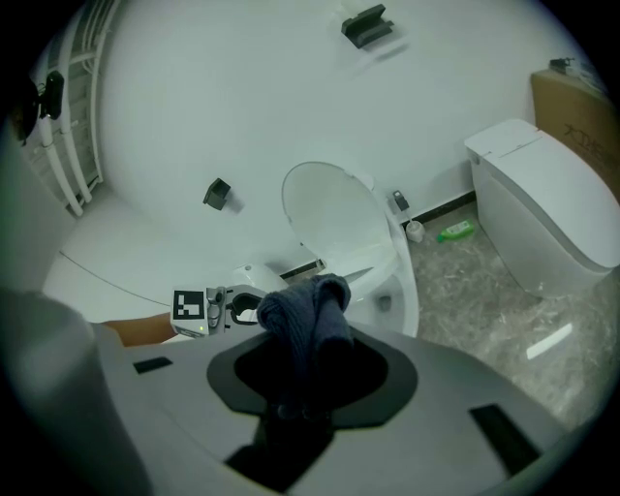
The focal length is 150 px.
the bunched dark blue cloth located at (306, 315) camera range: 0.086 meters
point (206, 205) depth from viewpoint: 0.959 meters
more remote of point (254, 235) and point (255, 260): point (255, 260)
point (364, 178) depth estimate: 0.489 meters
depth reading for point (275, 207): 0.930 meters
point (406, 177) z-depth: 0.660 meters
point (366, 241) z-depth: 0.565 meters
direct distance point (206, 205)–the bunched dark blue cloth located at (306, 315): 1.249 meters
